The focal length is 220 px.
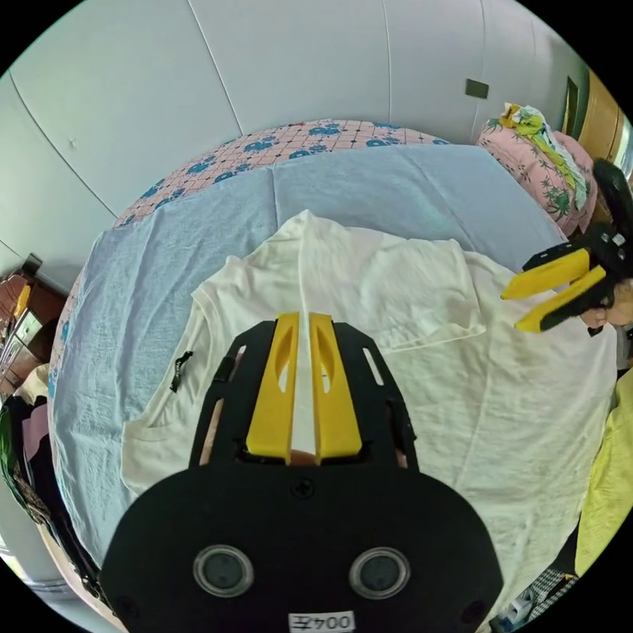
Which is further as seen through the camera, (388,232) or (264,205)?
(264,205)

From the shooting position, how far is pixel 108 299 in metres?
0.384

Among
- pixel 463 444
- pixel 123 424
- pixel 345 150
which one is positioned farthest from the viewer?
pixel 345 150

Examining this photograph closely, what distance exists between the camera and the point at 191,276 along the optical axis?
1.196ft

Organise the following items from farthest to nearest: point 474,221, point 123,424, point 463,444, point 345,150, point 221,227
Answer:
1. point 345,150
2. point 221,227
3. point 474,221
4. point 123,424
5. point 463,444

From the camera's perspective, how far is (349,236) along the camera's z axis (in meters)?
0.328

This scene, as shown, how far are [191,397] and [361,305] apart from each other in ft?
0.911

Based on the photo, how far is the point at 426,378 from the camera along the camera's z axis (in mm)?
246

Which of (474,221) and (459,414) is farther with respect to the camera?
(474,221)

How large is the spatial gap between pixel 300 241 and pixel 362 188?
0.194 metres

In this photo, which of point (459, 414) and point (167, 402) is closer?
point (459, 414)

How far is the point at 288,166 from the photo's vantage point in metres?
0.463

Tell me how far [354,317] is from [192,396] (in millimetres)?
259

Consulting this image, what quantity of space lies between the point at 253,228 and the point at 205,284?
145 mm

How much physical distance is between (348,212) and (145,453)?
1.779ft

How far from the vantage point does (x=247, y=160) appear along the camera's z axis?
0.526m

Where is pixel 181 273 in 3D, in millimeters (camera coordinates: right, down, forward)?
(-266, -85, 371)

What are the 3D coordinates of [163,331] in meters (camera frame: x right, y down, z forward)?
(-0.272, 0.026, 0.326)

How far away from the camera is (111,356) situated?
1.046 ft

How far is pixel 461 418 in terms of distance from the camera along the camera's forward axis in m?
0.219

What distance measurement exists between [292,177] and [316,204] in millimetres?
127

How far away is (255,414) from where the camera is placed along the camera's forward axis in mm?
67

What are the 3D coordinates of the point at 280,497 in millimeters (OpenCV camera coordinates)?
(-8, 46, 42)
